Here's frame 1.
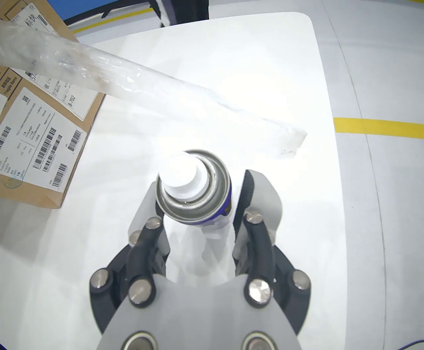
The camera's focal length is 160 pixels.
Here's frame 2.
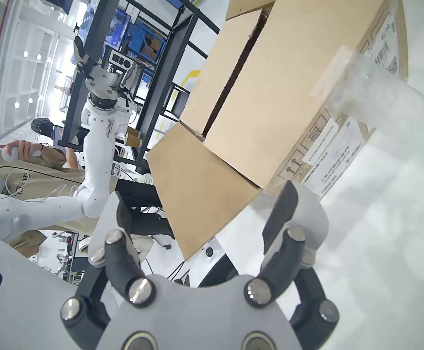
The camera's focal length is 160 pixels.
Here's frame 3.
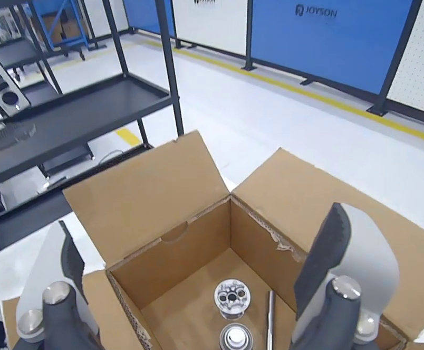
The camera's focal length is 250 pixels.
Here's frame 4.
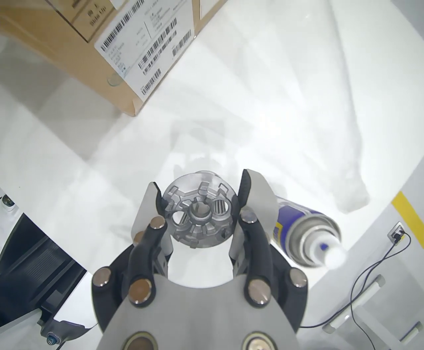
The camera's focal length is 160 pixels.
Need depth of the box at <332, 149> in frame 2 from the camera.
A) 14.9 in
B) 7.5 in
B
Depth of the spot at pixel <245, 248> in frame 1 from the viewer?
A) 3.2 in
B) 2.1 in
A
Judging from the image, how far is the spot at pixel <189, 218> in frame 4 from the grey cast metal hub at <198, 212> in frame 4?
0.3 in
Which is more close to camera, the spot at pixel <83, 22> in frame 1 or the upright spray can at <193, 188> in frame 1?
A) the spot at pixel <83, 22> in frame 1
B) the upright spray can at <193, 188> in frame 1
B
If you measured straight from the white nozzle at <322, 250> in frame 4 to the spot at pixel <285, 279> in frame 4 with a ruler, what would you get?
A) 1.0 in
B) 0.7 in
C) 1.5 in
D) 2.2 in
D
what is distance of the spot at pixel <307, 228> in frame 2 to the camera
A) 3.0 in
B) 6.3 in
A
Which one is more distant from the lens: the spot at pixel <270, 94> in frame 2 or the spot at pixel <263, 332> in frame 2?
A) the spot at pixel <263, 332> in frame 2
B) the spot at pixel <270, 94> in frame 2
B
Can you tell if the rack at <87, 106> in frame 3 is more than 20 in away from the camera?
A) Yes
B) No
A
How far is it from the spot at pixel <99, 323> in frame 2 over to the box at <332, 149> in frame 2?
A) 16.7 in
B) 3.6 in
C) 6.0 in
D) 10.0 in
D
